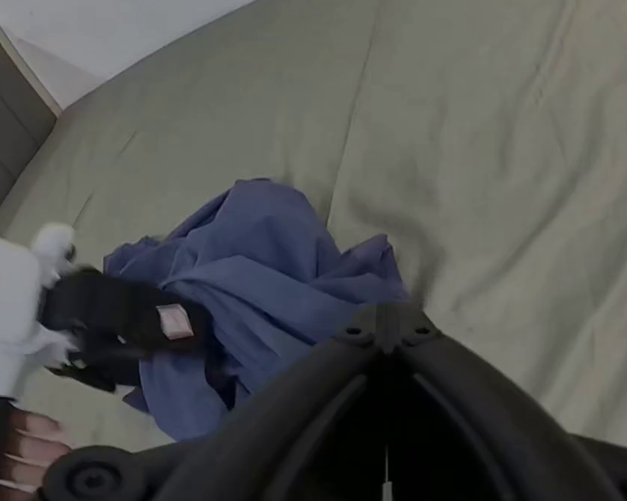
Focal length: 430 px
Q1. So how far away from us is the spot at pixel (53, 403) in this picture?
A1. 444 millimetres

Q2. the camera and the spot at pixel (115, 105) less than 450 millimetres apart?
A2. nope

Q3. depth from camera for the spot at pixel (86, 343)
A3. 265 millimetres

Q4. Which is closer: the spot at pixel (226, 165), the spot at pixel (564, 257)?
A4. the spot at pixel (564, 257)

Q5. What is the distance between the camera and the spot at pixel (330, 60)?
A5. 595 millimetres

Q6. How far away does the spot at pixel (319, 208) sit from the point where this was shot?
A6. 424 millimetres

